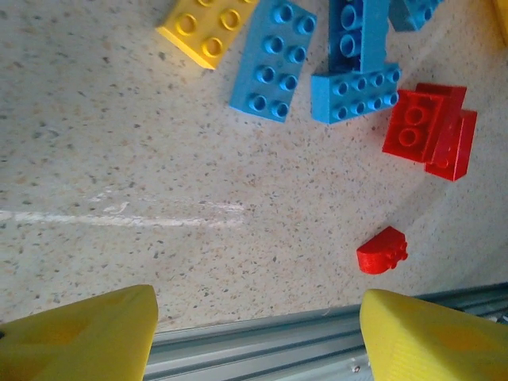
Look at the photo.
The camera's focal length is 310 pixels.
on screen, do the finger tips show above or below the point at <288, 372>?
Above.

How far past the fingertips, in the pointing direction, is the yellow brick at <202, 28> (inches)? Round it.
4 inches.

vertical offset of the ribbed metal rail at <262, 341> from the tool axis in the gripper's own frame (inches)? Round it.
Down 8 inches.

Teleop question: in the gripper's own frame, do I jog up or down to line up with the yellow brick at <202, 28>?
Up.

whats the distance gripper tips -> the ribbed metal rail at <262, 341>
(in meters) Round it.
0.24 meters.

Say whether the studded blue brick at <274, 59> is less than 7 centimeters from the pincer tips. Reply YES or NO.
NO.

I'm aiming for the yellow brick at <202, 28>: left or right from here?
Left.

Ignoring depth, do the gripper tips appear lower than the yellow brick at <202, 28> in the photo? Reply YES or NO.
YES.

